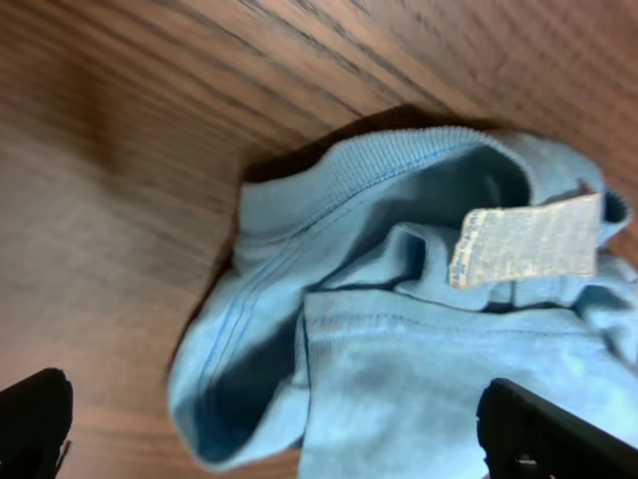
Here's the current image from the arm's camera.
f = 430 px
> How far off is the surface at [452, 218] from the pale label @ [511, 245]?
1.9 cm
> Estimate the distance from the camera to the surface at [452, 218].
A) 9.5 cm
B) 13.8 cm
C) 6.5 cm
B) 13.8 cm
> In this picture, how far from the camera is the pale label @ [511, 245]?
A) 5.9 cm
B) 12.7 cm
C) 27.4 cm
B) 12.7 cm
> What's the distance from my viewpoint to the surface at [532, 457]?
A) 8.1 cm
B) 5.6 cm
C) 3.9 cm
A) 8.1 cm
